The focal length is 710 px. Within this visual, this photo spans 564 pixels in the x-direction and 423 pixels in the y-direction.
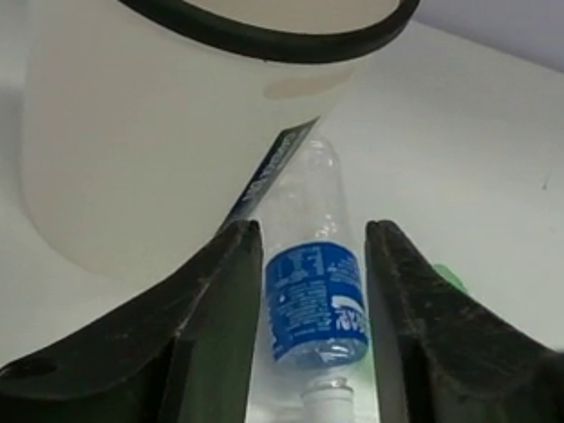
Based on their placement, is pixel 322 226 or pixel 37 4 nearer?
pixel 37 4

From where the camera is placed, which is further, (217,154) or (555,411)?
(217,154)

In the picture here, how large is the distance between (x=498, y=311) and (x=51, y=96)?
38.3 cm

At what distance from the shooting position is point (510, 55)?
31.72 inches

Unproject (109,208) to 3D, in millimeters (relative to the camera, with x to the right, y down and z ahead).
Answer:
(-93, -2, 393)

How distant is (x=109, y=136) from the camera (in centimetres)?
33.9

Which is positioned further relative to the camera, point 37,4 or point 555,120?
point 555,120

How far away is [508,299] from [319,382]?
21.6cm

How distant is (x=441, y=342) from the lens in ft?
0.265

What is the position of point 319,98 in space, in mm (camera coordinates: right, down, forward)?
(18, -53, 329)

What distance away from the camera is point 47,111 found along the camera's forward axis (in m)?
0.362

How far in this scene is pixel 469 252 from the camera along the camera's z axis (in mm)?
587

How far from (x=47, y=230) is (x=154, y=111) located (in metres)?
0.177

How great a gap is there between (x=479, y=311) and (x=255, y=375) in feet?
1.270

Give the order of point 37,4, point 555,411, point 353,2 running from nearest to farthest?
point 555,411 → point 37,4 → point 353,2

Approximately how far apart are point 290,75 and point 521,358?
0.230m

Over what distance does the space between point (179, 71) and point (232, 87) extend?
0.073 feet

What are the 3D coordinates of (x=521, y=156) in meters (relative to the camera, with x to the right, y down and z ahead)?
(0.237, -0.054, 0.682)

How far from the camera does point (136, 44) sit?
11.03 inches

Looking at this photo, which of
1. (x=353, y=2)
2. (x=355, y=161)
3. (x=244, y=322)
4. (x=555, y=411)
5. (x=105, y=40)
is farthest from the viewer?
(x=355, y=161)

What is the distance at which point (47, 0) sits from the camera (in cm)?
30.4

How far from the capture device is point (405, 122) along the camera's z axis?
64.8 centimetres

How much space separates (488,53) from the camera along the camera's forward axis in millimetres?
759
